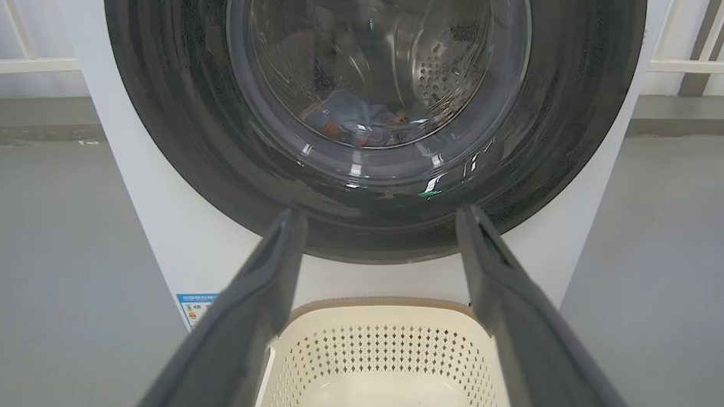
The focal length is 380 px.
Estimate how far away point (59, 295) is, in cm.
64.3
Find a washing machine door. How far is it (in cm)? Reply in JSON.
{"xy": [577, 36], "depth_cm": 33.0}
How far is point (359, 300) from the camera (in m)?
0.49
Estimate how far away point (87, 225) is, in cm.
80.1
